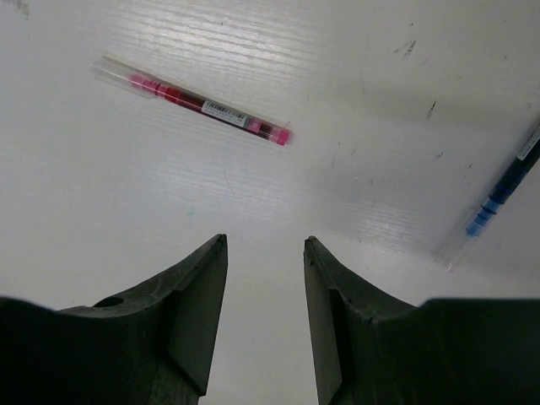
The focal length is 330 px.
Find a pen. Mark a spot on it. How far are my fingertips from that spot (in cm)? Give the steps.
Where the fingertips would meet: at (264, 242), depth ≈ 14.9 cm
Pen: at (110, 69), depth ≈ 22.6 cm
Forward = object depth - fingertip depth = 22.6 - 14.9 = 7.7 cm
Right of the fingertips ≈ -10.9 cm
Down from the fingertips ≈ -10.9 cm
Straight-line distance = √(forward² + right² + down²) = √(7.7² + (-10.9)² + (-10.9)²) = 17.2 cm
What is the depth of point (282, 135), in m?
0.21
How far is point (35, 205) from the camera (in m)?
0.30
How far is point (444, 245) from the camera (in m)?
0.22
